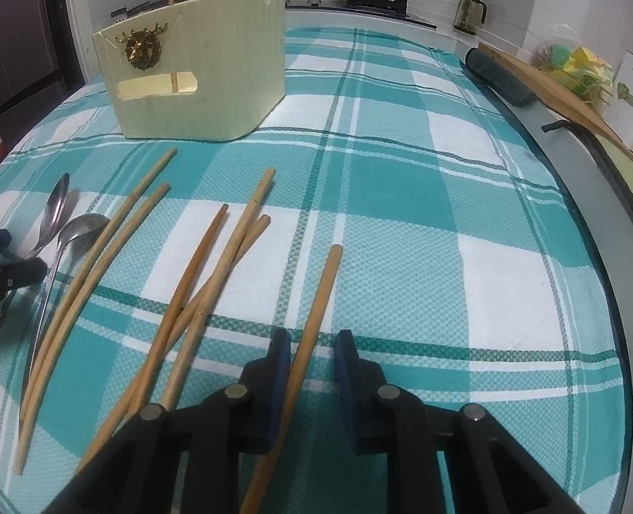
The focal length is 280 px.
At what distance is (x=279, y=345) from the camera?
10.4cm

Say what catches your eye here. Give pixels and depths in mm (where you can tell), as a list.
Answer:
- wooden board (561,96)
- single bamboo chopstick (327,280): 142 mm

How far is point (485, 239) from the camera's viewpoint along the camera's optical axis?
16.4 cm

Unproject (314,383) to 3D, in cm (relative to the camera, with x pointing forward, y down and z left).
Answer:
(11.3, 5.4, 0.1)

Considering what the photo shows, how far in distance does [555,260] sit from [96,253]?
322 mm

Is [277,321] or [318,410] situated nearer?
[318,410]

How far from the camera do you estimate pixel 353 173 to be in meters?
0.193

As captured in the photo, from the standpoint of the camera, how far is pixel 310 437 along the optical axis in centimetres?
9.9

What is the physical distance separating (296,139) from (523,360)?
0.222m

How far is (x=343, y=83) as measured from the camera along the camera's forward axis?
0.961 feet

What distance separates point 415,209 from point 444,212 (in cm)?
2.2

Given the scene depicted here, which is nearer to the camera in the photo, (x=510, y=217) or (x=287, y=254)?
(x=287, y=254)

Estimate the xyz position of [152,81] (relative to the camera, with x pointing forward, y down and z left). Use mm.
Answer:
(168, -144, 132)

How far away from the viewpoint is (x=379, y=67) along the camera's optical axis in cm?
35.0

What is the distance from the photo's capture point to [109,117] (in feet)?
0.856

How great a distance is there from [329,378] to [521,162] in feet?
0.942

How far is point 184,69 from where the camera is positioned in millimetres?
158

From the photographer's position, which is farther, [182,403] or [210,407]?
[182,403]
